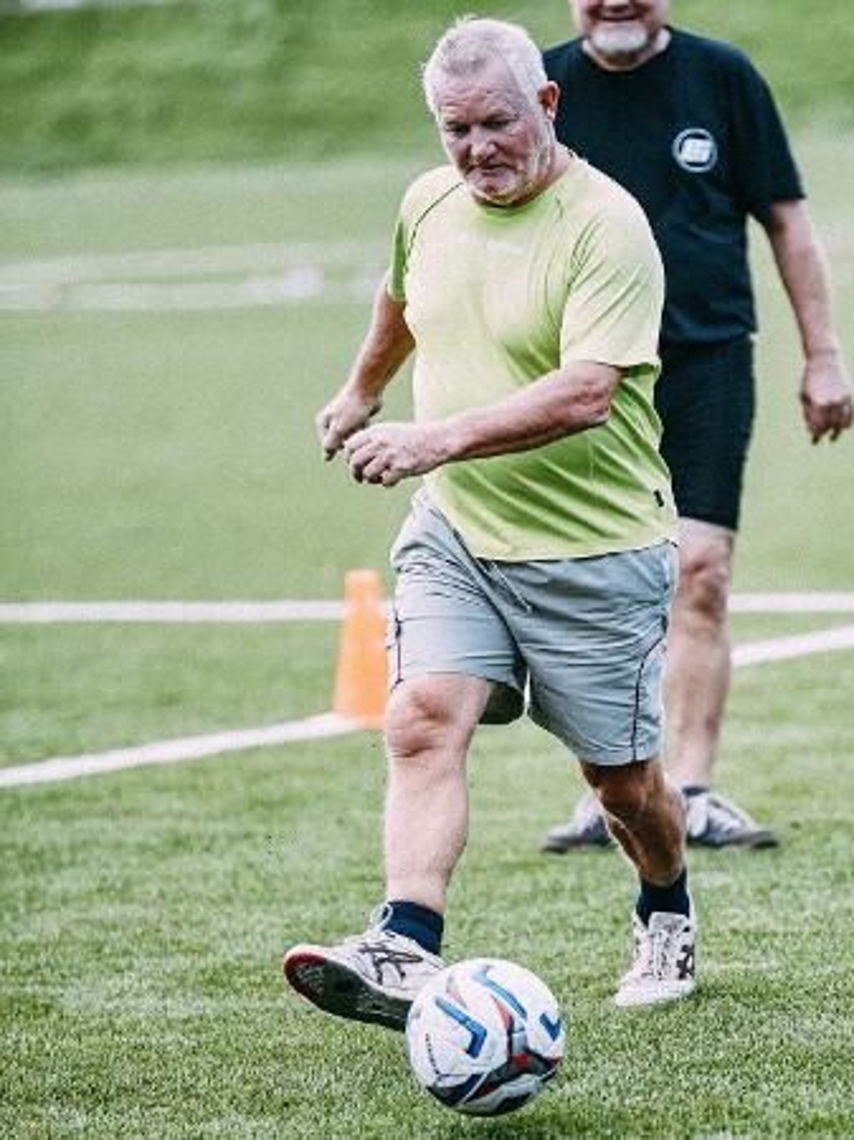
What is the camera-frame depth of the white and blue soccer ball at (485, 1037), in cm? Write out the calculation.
Edge pixels: (405, 1037), (565, 1037)
True span across the view ≈ 29.9 cm
Span in pixels = 565 − 405 = 160 px
Focal length ≈ 4990 px
Depth = focal length × true span / span in pixels = 4990 × 29.9 / 160 = 932.5 cm
